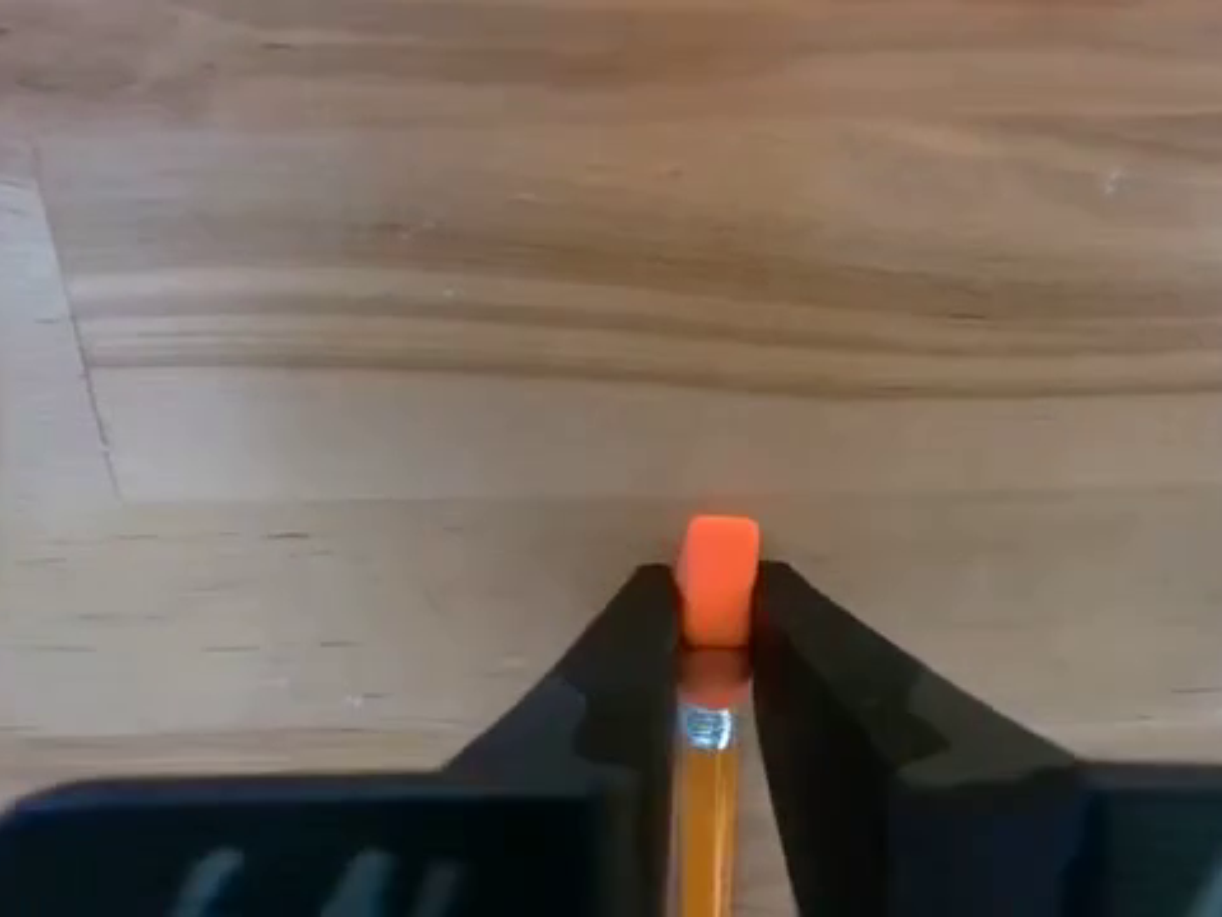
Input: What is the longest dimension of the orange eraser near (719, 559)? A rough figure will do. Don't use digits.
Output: Sixteen millimetres
